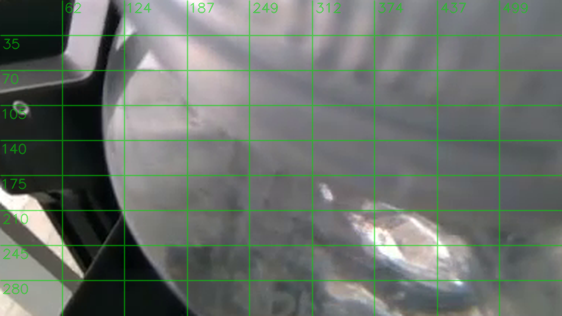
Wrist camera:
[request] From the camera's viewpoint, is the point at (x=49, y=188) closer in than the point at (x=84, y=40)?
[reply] No.
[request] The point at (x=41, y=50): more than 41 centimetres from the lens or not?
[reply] No.
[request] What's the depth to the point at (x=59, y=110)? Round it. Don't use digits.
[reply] Twenty-two centimetres.
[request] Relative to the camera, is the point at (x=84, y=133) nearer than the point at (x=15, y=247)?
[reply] Yes.
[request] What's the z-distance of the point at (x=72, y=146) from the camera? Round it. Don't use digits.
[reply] Twenty-three centimetres.
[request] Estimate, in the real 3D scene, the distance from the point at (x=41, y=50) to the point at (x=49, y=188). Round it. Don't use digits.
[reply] Seven centimetres.
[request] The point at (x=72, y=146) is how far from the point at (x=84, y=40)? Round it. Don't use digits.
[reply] Six centimetres.
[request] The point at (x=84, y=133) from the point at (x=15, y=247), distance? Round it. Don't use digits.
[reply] Eighty-five centimetres.
